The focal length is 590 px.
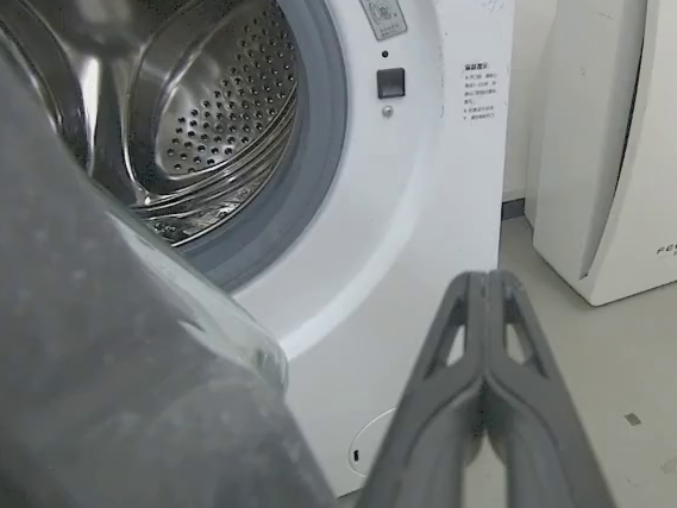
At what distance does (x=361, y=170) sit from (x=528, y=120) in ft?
2.283

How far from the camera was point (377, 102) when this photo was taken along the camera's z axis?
0.459 metres

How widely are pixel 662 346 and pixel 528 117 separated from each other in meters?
0.494

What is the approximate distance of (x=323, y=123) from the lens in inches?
18.18

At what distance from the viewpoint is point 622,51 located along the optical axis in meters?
0.723

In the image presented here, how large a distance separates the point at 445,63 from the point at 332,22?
0.086m

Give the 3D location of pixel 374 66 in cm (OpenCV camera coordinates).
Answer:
(2.6, -14.1, 44.4)

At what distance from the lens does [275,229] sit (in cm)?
50.3

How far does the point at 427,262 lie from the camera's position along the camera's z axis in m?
0.530

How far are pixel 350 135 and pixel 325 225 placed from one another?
0.268ft

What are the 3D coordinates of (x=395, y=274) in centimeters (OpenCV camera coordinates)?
(5.0, 1.9, 53.0)

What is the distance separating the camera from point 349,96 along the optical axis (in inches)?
17.88

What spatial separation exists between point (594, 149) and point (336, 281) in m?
0.520

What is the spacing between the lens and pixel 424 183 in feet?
1.635

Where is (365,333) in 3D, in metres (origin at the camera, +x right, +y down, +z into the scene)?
(0.025, 0.075, 0.557)

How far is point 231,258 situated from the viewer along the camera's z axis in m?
0.505

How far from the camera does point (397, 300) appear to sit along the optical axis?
0.545 meters

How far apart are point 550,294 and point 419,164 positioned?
0.583 meters
